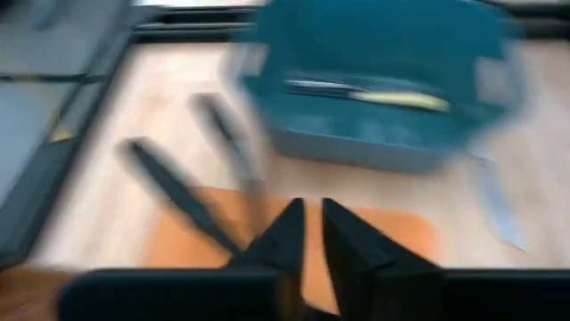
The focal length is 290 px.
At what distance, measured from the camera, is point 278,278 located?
0.129ft

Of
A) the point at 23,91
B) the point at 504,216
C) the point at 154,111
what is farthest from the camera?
the point at 23,91

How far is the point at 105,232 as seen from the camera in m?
0.318

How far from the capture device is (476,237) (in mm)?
300

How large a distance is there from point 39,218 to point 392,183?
403 millimetres

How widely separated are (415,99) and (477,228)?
173 millimetres

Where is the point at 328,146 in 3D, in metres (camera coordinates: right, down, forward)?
(0.042, -0.017, 0.300)

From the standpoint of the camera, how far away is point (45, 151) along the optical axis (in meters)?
0.358

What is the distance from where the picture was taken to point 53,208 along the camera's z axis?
33.5cm

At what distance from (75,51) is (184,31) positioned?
5.661ft

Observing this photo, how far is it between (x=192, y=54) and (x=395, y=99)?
1.031 ft

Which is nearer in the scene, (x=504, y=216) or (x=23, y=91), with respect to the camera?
(x=504, y=216)

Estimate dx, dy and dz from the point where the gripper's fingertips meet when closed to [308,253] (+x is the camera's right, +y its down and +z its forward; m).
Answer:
(0.012, 0.074, 0.188)

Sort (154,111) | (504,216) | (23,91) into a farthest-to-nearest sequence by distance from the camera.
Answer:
(23,91)
(154,111)
(504,216)

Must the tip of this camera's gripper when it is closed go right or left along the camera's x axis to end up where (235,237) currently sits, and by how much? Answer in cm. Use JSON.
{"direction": "left", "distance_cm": 5.7}

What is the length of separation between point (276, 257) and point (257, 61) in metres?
0.321

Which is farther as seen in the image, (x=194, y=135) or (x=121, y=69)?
(x=121, y=69)

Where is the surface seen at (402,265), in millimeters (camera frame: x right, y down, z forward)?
(24, 21, 59)

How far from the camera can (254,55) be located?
0.337 m

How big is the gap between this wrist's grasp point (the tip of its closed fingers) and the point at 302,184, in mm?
228

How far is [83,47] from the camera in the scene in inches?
67.35

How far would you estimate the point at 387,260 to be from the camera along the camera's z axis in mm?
61

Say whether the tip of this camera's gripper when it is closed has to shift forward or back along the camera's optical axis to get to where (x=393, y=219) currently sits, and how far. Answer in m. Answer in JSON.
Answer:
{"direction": "forward", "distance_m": 0.142}

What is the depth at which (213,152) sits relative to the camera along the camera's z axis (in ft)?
1.194

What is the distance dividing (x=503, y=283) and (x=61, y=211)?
417mm

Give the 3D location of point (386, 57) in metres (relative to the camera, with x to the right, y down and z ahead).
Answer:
(0.132, -0.140, 0.379)

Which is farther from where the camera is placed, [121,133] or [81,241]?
[121,133]
